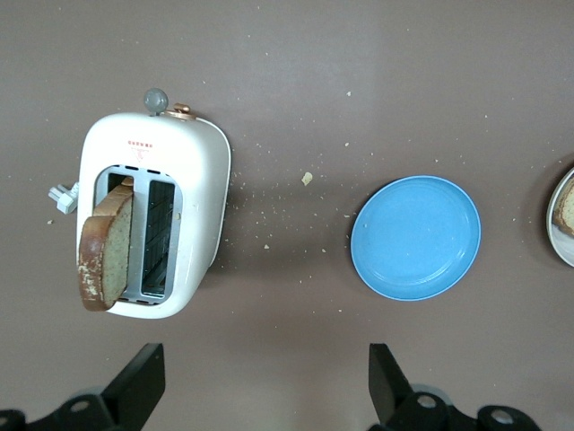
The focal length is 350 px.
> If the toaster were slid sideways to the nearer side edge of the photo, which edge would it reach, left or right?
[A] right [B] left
[B] left
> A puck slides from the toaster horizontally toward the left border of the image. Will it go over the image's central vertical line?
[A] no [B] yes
[A] no
